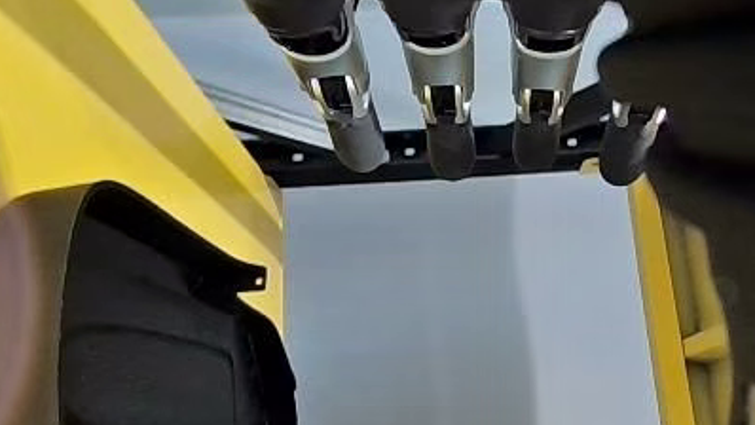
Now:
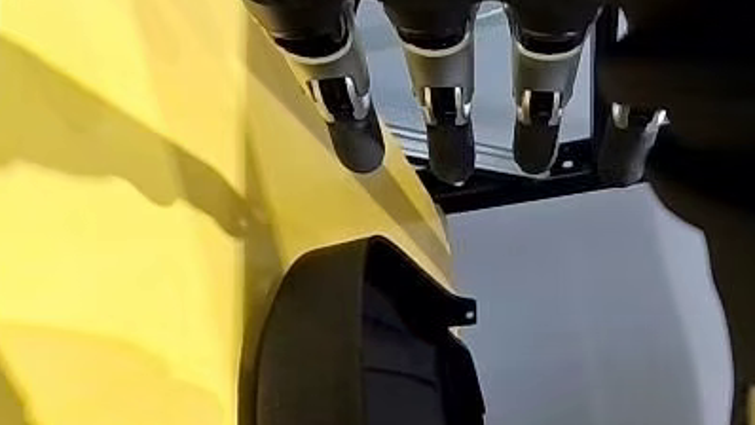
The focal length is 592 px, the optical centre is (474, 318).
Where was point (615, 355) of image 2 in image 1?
[460, 341]
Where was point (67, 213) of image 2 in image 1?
out of view
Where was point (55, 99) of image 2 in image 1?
out of view
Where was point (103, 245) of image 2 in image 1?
out of view
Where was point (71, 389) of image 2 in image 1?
out of view
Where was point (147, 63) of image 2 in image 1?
out of view
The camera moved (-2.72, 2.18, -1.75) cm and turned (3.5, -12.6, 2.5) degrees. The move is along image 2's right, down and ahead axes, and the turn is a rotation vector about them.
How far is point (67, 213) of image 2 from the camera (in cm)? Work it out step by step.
Match in image 1: out of view, so can't triangulate
Estimated depth ≈ 17.1 cm
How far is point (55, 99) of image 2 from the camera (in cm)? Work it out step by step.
Match in image 1: out of view, so can't triangulate
Estimated depth ≈ 17.3 cm
